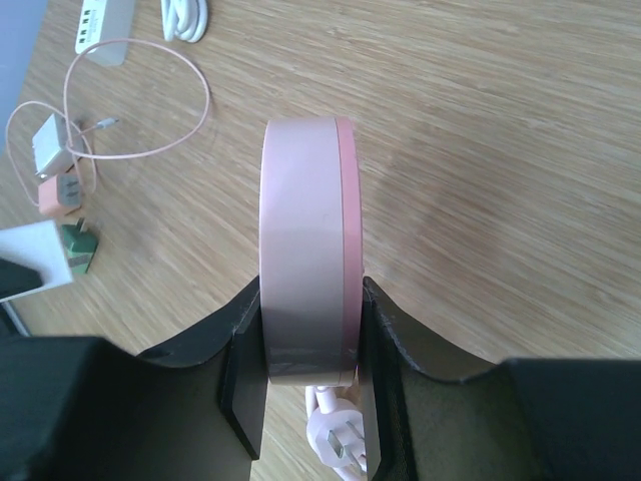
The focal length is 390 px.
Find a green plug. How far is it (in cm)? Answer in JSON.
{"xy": [78, 241], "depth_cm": 42.6}
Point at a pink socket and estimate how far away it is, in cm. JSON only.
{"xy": [310, 189], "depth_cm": 10.5}
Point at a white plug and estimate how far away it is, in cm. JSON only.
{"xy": [335, 426], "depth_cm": 22.2}
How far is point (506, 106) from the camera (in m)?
0.224
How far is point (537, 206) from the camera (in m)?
0.212
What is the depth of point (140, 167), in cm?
40.3
